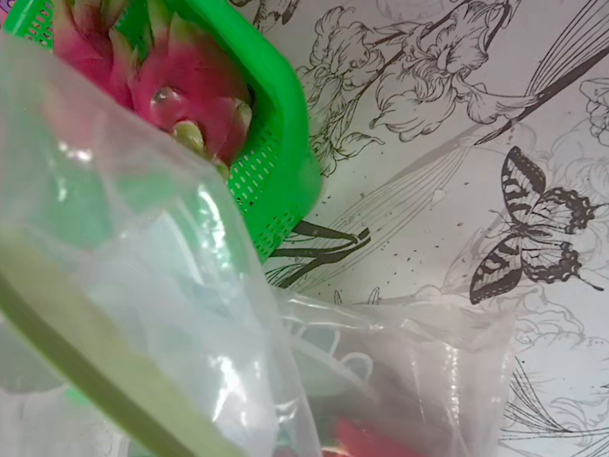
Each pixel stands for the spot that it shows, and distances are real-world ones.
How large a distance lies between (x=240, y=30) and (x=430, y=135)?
0.458 ft

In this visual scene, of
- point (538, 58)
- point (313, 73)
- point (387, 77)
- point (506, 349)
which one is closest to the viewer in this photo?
point (506, 349)

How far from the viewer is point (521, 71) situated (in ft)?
1.015

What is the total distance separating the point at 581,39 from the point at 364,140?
140 mm

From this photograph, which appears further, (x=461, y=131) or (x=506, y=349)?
(x=461, y=131)

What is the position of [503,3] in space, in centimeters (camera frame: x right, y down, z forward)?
(12.7, -13.5, 32.3)

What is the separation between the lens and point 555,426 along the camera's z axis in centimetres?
26.5

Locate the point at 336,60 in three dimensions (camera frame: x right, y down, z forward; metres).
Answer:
(0.023, -0.121, 0.379)

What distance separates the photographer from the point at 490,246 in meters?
0.298

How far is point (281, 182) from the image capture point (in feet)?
0.880

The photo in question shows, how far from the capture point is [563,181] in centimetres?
28.6

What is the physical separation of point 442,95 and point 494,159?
0.184ft

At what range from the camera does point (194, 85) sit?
32.7 centimetres

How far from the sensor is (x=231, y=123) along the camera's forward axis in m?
0.339

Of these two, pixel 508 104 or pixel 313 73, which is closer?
pixel 508 104

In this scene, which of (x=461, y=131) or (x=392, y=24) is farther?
(x=392, y=24)

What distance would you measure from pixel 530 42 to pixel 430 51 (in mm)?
61

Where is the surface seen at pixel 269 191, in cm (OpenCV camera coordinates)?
(-2.0, -1.9, 26.9)

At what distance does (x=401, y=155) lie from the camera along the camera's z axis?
338 millimetres

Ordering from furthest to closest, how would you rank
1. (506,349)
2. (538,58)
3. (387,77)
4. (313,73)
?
1. (313,73)
2. (387,77)
3. (538,58)
4. (506,349)

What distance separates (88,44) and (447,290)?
1.099 feet

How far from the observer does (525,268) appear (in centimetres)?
28.7

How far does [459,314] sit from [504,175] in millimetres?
84
